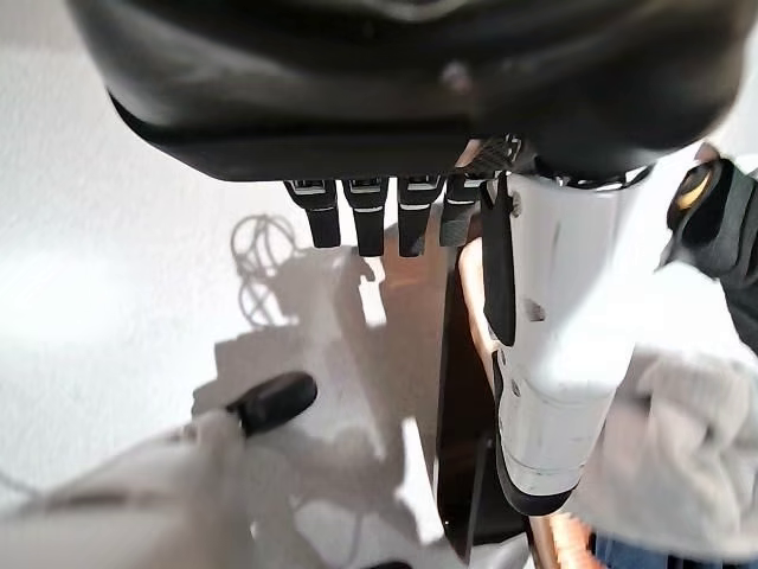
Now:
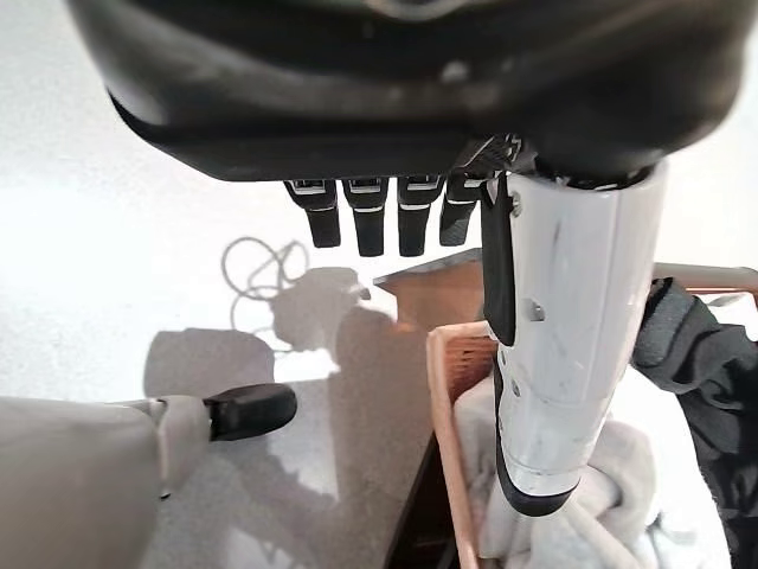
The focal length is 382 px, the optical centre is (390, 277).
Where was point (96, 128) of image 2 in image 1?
[30, 179]
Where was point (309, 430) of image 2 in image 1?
[335, 401]
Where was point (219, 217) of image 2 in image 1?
[184, 231]
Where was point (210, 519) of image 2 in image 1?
[271, 502]
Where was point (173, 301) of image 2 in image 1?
[169, 325]
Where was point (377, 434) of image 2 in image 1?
[397, 387]
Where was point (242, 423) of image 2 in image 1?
[270, 415]
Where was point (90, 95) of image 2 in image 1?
[11, 147]
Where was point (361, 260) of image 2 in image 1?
hidden
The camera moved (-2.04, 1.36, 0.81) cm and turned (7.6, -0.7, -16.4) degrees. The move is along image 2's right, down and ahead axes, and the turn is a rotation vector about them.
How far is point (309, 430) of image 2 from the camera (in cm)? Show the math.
Match in image 1: (335, 401)
Lens distortion: small
Corrected for the turn = (335, 401) rotated by (-7.6, 0.7, 16.4) degrees = (295, 437)
Shift in x = 295 - 309 = -14 px
Pixels from centre = 295 - 390 = -95 px
Depth = (focal length * move right - pixels from centre * move ahead) / shift = (382 * (-2.04) - (-95) * 0.81) / (-14) = (-779.28 - (-76.95)) / (-14) = -702.33 / (-14) = 50.2 cm
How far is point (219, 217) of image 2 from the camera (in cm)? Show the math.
Match in image 1: (184, 231)
Lens distortion: small
Corrected for the turn = (184, 231) rotated by (-7.6, 0.7, 16.4) degrees = (207, 227)
Shift in x = 207 - 219 = -12 px
Pixels from centre = 207 - 390 = -183 px
Depth = (focal length * move right - pixels from centre * move ahead) / shift = (382 * (-2.04) - (-183) * 0.81) / (-12) = (-779.28 - (-148.23)) / (-12) = -631.05 / (-12) = 52.6 cm
